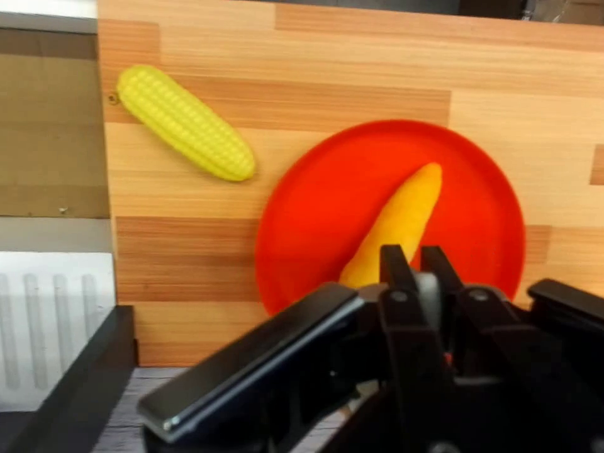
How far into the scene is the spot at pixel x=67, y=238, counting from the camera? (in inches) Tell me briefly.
About 14 inches from the camera.

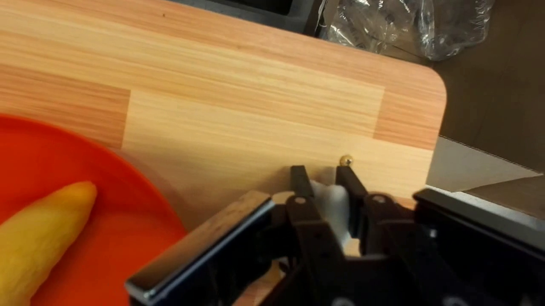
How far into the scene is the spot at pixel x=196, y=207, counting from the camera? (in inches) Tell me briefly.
About 7 inches from the camera.

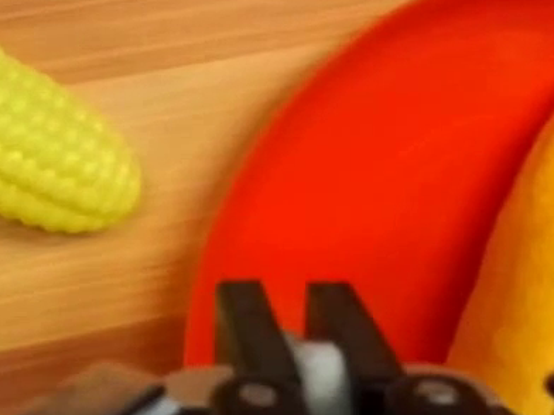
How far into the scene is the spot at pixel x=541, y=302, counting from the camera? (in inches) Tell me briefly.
About 9 inches from the camera.

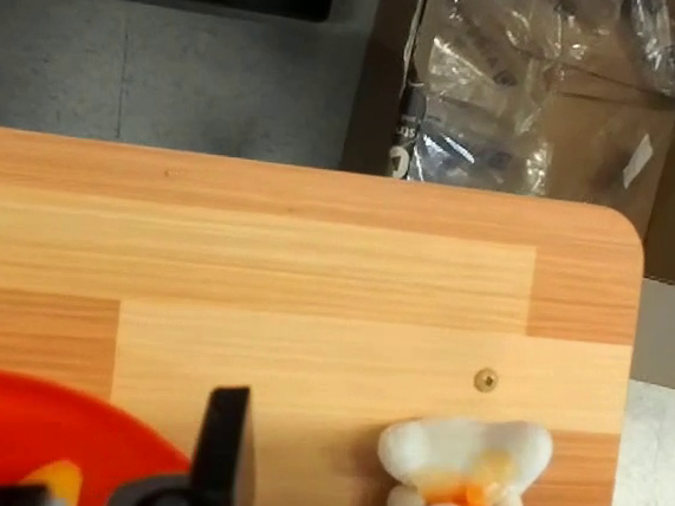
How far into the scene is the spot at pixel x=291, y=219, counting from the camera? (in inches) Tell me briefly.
About 11 inches from the camera.

